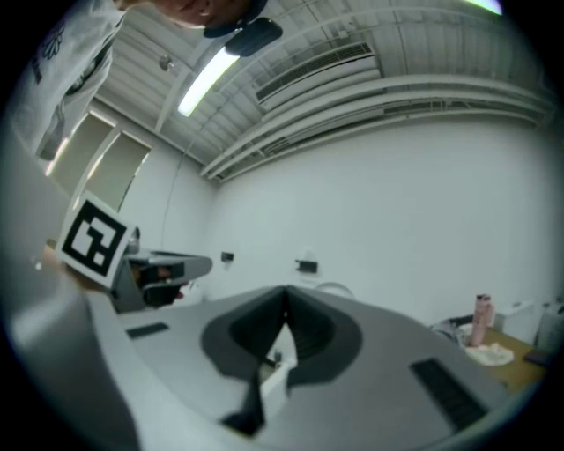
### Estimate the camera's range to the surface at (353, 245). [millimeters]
968 mm

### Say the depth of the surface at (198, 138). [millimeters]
2082 mm

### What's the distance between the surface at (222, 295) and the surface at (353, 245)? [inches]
67.5 in

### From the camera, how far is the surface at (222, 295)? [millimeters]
1560 mm

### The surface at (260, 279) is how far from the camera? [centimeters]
133.1 cm

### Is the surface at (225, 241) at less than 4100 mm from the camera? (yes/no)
Yes

